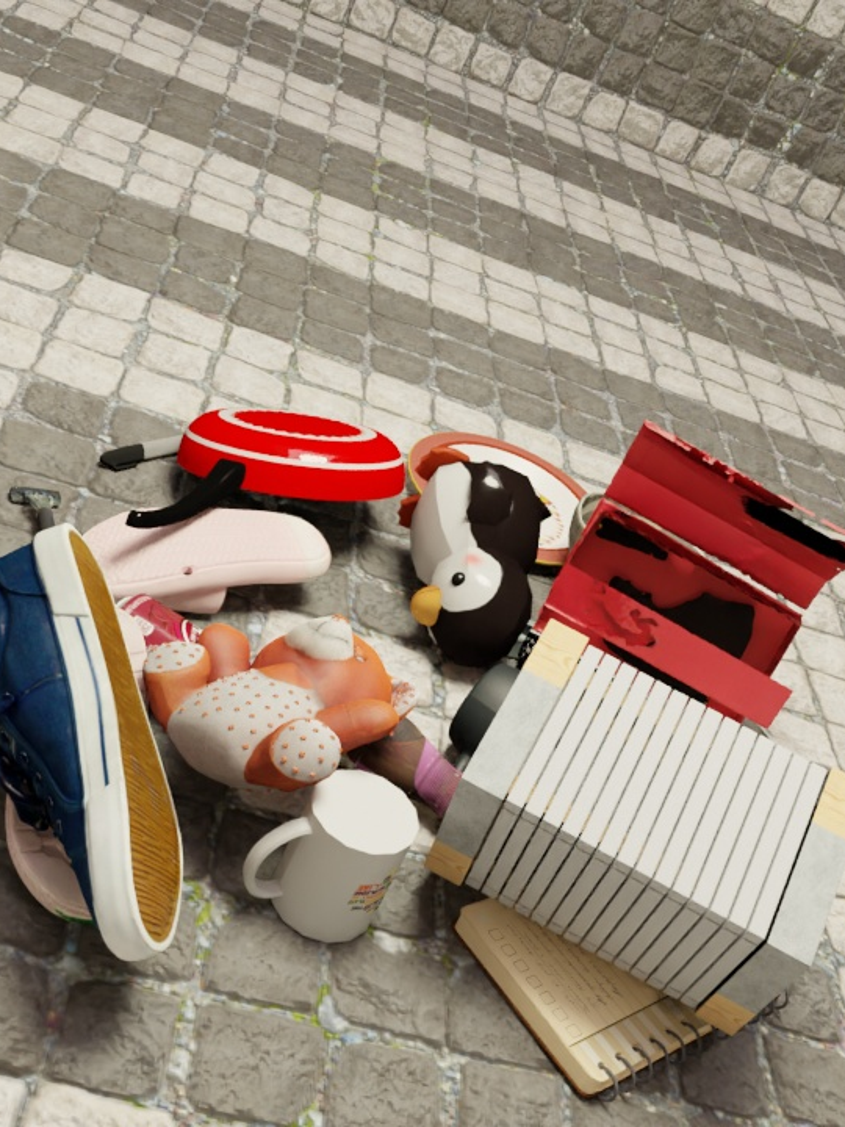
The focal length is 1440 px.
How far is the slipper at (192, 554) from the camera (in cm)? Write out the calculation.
Edges: (99, 566), (331, 551)
Real size parallel to the image plane ≈ 19.4 cm
Size in pixels = √((331 − 99)² + (566 − 551)²) = 232 px
Depth = focal length × real size ÷ size in pixels = 1440 × 19.4 ÷ 232 = 120.4 cm
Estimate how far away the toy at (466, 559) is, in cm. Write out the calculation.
Edges: (477, 460), (478, 669)
Real size parallel to the image plane ≈ 18.6 cm
Size in pixels = √((478 − 477)² + (669 − 460)²) = 209 px
Depth = focal length × real size ÷ size in pixels = 1440 × 18.6 ÷ 209 = 128.2 cm
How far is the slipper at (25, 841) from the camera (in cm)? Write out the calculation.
Edges: (122, 612), (58, 917)
Real size parallel to the image plane ≈ 20.7 cm
Size in pixels = √((122 − 58)² + (917 − 612)²) = 312 px
Depth = focal length × real size ÷ size in pixels = 1440 × 20.7 ÷ 312 = 95.5 cm
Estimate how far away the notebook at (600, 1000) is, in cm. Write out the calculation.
Edges: (463, 908), (699, 1040)
Real size parallel to the image plane ≈ 19.7 cm
Size in pixels = √((699 − 463)² + (1040 − 908)²) = 270 px
Depth = focal length × real size ÷ size in pixels = 1440 × 19.7 ÷ 270 = 105.1 cm
